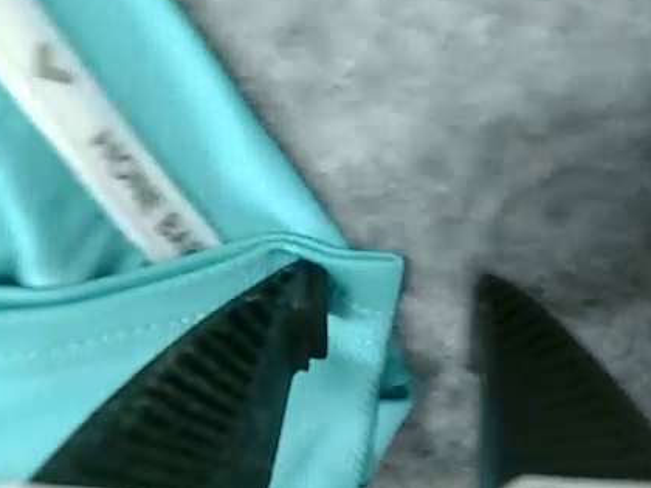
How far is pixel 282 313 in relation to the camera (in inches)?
4.51

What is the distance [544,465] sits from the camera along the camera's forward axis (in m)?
0.084

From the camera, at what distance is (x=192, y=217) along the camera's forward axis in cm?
12.3

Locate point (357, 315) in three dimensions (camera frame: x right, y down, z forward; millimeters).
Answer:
(6, 13, 133)

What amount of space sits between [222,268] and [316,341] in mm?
21

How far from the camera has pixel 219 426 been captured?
0.311ft

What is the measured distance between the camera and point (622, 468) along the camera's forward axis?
0.273 ft

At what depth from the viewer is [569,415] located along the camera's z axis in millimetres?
91

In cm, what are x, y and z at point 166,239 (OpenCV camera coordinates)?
(-2.7, -0.1, 12.3)

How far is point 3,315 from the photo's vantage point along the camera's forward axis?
0.417 ft

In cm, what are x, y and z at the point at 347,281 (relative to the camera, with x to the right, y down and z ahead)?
(0.4, 0.7, 12.9)

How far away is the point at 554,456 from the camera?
8.5 centimetres

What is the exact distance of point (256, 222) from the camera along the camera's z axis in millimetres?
123
